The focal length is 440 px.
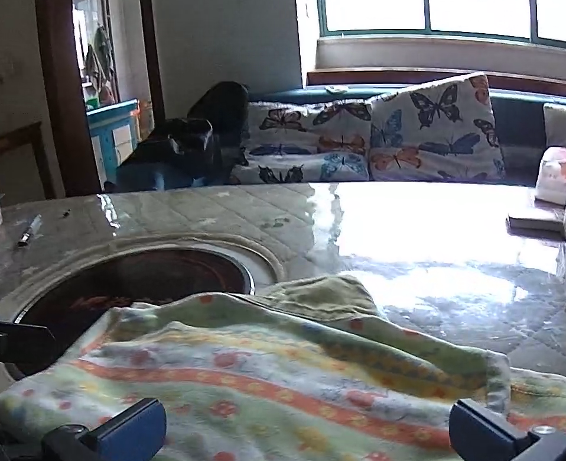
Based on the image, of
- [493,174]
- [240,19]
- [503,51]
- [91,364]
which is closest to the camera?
[91,364]

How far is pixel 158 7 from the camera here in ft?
7.00

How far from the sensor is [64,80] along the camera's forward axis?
251.2 cm

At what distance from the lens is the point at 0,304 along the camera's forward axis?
1.315 ft

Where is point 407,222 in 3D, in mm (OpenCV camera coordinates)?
(140, -11, 483)

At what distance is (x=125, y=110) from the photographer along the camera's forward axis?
11.915 ft

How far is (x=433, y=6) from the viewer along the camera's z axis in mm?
2473

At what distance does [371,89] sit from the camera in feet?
6.64

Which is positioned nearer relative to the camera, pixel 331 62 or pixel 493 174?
pixel 493 174

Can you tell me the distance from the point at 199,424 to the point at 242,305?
0.11 meters

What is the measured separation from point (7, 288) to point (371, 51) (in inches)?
101.10

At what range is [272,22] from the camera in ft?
6.74

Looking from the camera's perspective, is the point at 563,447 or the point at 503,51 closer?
the point at 563,447

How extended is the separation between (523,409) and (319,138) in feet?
5.96

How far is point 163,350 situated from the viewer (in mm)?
261

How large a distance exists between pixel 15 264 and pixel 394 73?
2.19m

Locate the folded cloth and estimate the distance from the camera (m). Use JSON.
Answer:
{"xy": [285, 405], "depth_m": 0.202}

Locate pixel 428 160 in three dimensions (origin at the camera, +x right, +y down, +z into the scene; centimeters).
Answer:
(61.6, -31.5, 180.8)
